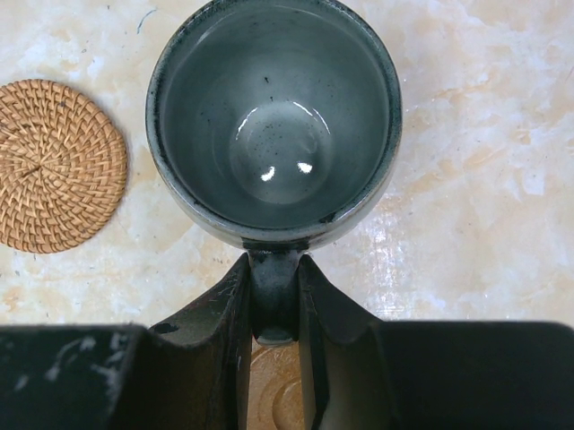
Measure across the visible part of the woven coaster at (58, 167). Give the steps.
True size ≈ 9.4 cm
Edge pixels: (64, 84), (64, 250)
Size in pixels = 250 - 84 = 166 px
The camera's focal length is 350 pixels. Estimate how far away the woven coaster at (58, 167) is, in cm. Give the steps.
Depth = focal length · true size / size in pixels = 350 · 9.4 / 166 = 19.8 cm
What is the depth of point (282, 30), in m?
0.120
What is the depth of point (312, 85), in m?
0.136
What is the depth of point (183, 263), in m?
0.203
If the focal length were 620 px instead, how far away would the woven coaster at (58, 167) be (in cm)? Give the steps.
Depth = focal length · true size / size in pixels = 620 · 9.4 / 166 = 35.1 cm
